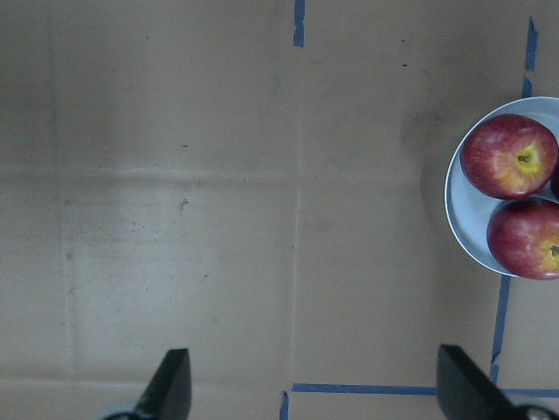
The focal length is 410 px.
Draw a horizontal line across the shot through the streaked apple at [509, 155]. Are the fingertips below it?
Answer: Yes.
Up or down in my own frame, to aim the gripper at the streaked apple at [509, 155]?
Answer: Up.
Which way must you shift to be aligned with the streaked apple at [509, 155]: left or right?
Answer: Right.
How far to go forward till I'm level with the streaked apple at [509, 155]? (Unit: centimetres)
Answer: 20.7 centimetres.
